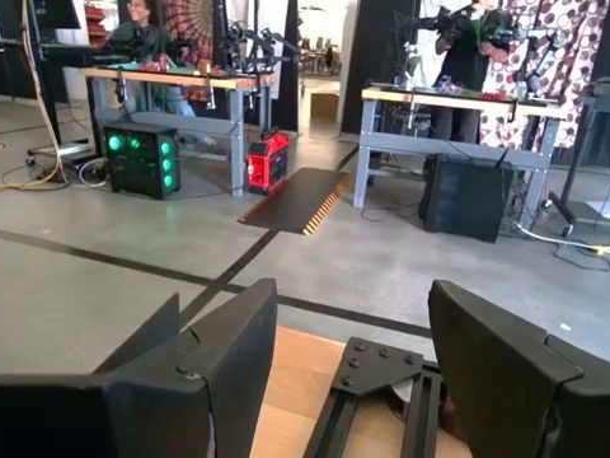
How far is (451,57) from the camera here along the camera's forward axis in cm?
309.8

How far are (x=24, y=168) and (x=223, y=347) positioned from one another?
4.062 metres

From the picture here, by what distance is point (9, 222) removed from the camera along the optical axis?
2.483 m

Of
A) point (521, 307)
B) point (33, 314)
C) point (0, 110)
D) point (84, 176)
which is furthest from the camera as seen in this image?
point (0, 110)

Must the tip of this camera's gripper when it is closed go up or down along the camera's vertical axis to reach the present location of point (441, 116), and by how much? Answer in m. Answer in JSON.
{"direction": "up", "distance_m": 0.776}

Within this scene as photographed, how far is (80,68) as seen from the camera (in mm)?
3035

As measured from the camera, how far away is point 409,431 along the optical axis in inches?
10.27

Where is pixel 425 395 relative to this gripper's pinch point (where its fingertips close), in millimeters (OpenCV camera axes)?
(74, 98, 181)

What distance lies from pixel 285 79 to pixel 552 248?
3472 millimetres

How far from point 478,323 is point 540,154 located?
2.955m

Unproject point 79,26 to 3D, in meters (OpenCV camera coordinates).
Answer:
(-1.664, -1.496, 3.054)

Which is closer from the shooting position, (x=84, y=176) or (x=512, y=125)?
(x=512, y=125)

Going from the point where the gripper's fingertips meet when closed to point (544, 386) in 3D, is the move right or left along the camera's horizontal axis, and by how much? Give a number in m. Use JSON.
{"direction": "right", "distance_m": 0.023}

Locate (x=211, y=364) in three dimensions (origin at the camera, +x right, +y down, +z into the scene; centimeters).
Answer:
(-1.5, 2.1, 6.5)

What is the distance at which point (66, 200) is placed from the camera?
2.848 meters

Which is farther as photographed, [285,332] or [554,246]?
[554,246]

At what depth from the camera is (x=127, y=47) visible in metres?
3.100

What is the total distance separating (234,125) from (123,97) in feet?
2.816

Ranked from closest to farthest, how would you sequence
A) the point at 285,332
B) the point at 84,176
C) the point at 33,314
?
1. the point at 285,332
2. the point at 33,314
3. the point at 84,176

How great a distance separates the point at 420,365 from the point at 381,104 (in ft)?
9.265

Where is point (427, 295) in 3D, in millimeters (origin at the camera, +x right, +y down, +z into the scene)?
(599, 326, 1995)

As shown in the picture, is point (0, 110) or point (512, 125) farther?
point (0, 110)

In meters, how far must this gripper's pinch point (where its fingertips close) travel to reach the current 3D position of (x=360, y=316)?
1.757

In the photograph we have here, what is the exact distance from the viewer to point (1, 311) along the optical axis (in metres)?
1.712

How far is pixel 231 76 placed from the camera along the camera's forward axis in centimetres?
287.7

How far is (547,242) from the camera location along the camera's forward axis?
8.718ft

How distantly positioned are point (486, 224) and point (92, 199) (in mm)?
2669
